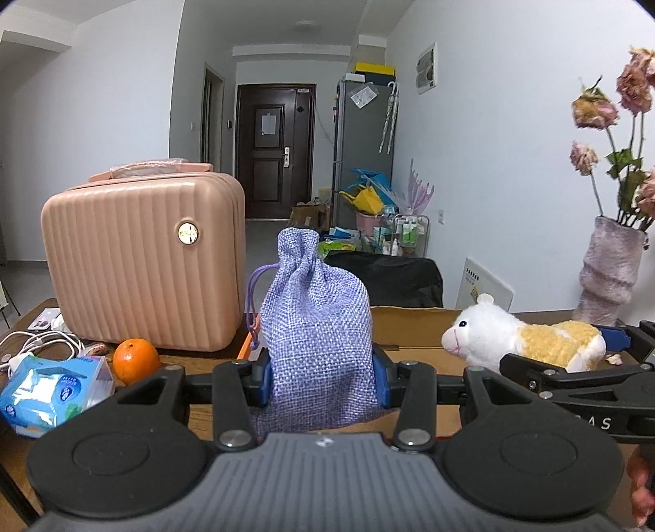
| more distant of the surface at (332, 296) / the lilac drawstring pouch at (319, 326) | the surface at (332, 296) |
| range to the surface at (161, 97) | 77 inches |
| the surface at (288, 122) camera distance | 162 inches |
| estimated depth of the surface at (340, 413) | 5 inches |
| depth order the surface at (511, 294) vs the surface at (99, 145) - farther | the surface at (99, 145) |
